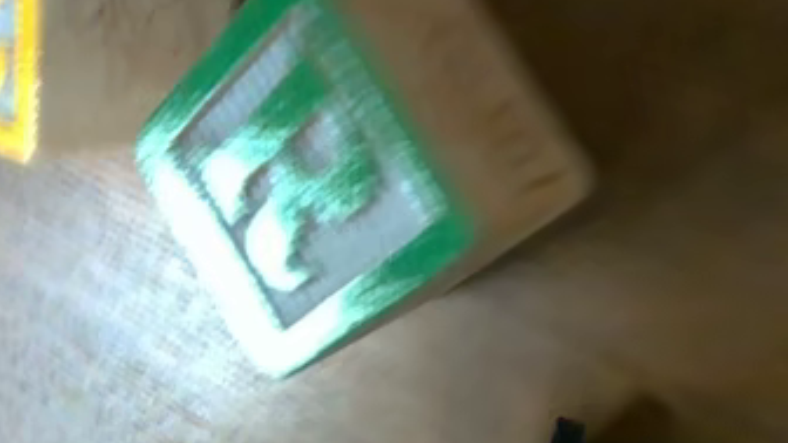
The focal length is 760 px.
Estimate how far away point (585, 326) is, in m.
0.09
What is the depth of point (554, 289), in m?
0.09
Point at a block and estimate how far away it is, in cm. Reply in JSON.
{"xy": [357, 153], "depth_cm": 6.8}
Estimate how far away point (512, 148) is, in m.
0.08
